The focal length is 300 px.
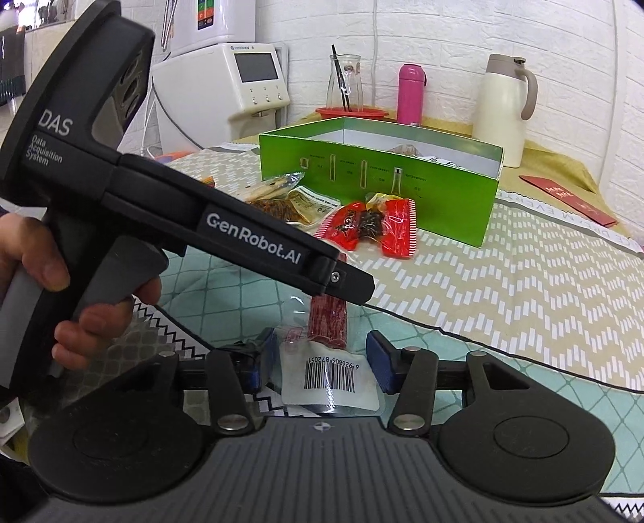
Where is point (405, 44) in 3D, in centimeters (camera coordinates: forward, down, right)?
(61.5, -57.0, 21.9)

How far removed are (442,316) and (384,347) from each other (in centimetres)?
9.3

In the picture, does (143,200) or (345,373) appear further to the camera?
(345,373)

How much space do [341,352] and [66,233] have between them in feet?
0.435

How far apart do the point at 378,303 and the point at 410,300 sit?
0.022 metres

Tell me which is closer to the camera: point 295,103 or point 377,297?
point 377,297

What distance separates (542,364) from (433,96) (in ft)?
2.396

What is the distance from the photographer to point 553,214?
33.6 cm

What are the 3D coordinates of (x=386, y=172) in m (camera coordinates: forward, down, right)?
(0.271, -0.083, 0.060)

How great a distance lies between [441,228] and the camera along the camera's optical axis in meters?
0.267

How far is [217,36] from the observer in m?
0.629

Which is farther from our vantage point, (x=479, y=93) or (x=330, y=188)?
(x=479, y=93)

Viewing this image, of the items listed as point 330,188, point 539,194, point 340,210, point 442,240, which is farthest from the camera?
point 539,194

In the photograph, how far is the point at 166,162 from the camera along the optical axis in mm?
764

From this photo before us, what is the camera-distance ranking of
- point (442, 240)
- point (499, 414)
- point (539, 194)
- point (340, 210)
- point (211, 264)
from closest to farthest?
point (499, 414), point (211, 264), point (442, 240), point (340, 210), point (539, 194)

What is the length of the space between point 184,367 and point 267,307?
0.111 metres

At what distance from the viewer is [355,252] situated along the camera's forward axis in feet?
0.807

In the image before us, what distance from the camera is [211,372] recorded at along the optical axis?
0.077 metres

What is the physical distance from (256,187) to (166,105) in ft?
2.697

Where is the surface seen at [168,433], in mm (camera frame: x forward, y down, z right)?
(46, 34, -31)

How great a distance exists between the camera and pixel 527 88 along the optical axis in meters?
0.457

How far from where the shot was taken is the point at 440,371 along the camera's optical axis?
0.083 meters

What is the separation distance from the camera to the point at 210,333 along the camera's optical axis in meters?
0.171
